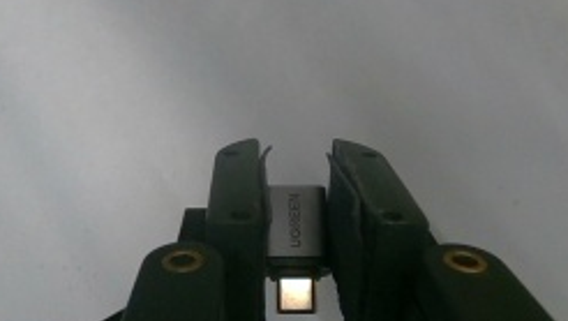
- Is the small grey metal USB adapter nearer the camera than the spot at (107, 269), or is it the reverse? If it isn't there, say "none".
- The small grey metal USB adapter is closest.
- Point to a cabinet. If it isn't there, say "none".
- none
